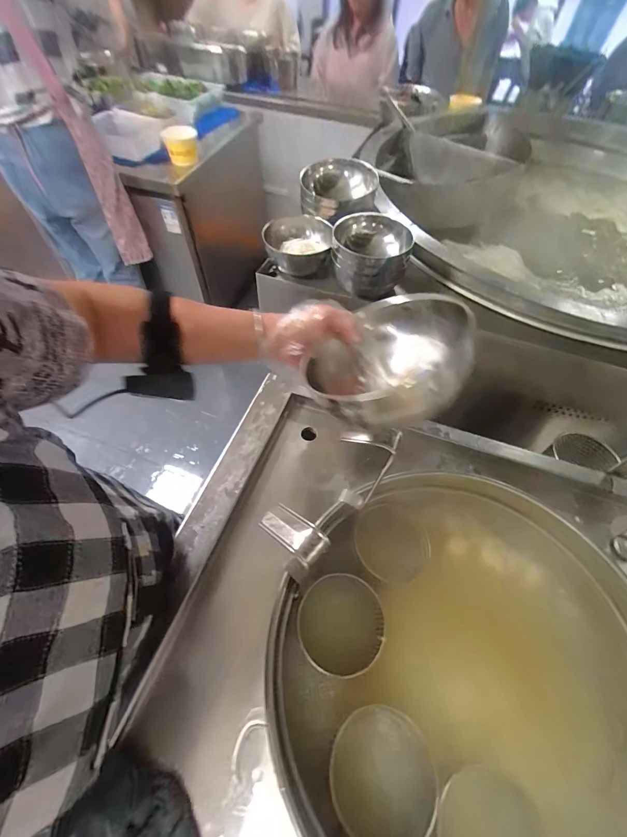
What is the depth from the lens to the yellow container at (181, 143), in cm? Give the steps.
Edges: (179, 124), (179, 167)
Actual size parallel to the image plane ≈ 13.2 cm
Apparent size = 167 − 124 = 43 px
Focal length ≈ 350 px
Depth = focal length × actual size / apparent size = 350 × 13.2 / 43 = 107.4 cm
